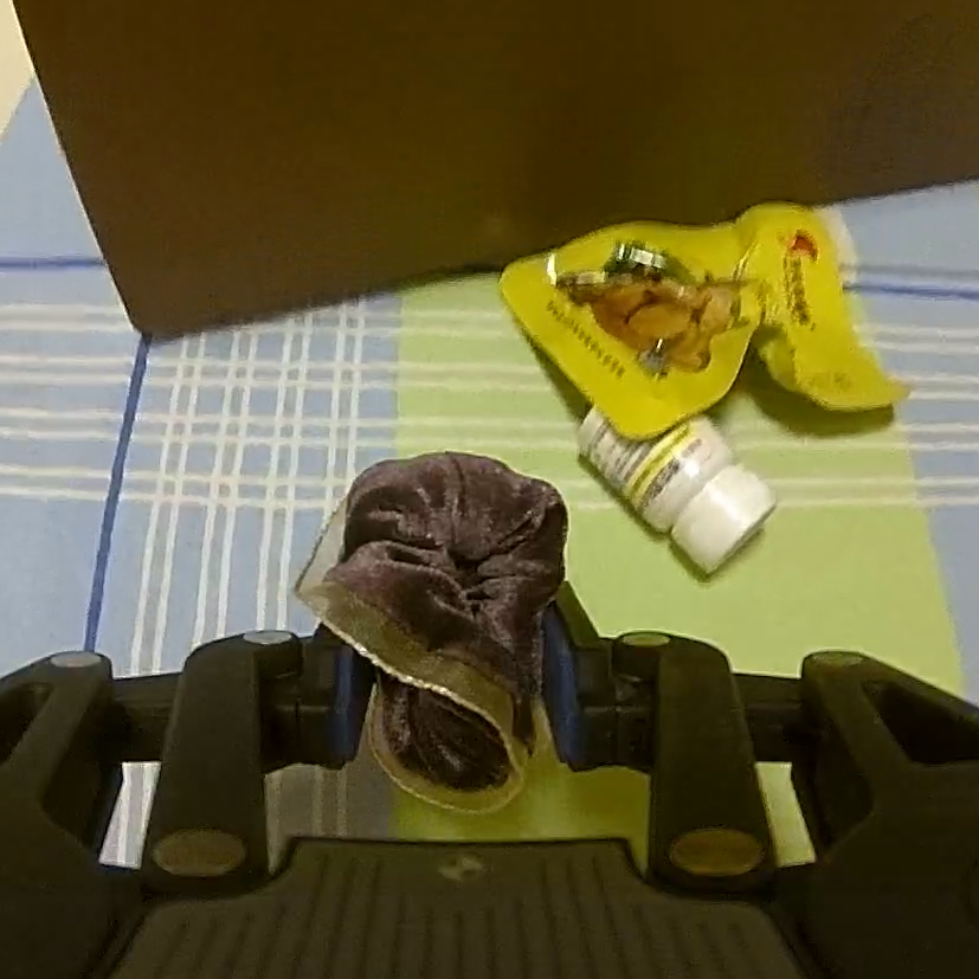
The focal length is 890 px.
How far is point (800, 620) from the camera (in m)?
0.204
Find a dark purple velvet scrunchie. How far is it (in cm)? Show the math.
Pixel: (448, 568)
Edge pixels: (395, 779), (456, 452)
Apparent span = √((456 - 395)² + (779 - 452)²) = 333 px
Physical span ≈ 5.4 cm
Depth = focal length × physical span / apparent span = 890 × 5.4 / 333 = 14.4 cm
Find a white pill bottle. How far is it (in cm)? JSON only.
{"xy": [678, 488], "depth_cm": 19.6}
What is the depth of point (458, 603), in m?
0.126
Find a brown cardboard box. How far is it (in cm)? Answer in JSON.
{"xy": [579, 84], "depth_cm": 19.9}
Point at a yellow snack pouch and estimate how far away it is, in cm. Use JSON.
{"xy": [671, 321], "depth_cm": 21.8}
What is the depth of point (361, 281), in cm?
24.1
